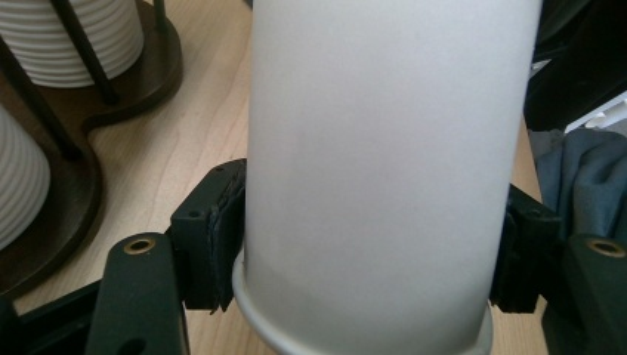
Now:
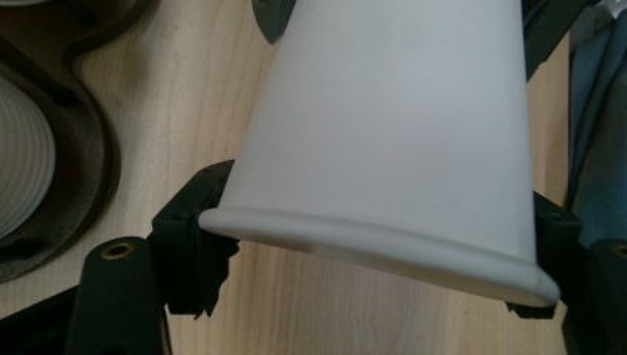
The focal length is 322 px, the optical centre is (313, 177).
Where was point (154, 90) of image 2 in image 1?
[152, 159]
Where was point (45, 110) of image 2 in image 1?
[51, 162]
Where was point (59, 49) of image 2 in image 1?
[82, 119]
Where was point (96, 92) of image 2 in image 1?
[101, 156]
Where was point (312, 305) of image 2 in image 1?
out of view
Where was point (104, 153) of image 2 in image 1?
[90, 202]
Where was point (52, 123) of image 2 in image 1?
[53, 173]
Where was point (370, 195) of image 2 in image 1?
[298, 175]
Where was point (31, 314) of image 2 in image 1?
on the gripper
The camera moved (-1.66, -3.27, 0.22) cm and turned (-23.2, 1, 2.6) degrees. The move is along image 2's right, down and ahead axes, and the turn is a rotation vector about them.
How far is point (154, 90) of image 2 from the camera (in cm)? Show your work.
In image 1: (152, 159)
Lens distortion: small
Without the rotation = (152, 159) rotated by (23.2, -1, -2.6) degrees = (123, 25)
Disparity in y = 25 - 90 = -65 px
Pixels from centre = 25 - 177 = -152 px
Depth = (focal length * move down - pixels from centre * move ahead) / disparity = (322 * (-3.27) - (-152) * 0.22) / (-65) = (-1052.94 - (-33.44)) / (-65) = -1019.5 / (-65) = 15.7 cm
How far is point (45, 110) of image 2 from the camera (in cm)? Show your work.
In image 1: (51, 162)
Lens distortion: small
Without the rotation = (51, 162) rotated by (23.2, -1, -2.6) degrees = (10, 34)
Disparity in y = 34 - 110 = -76 px
Pixels from centre = 34 - 177 = -143 px
Depth = (focal length * move down - pixels from centre * move ahead) / disparity = (322 * (-3.27) - (-143) * 0.22) / (-76) = (-1052.94 - (-31.46)) / (-76) = -1021.48 / (-76) = 13.4 cm
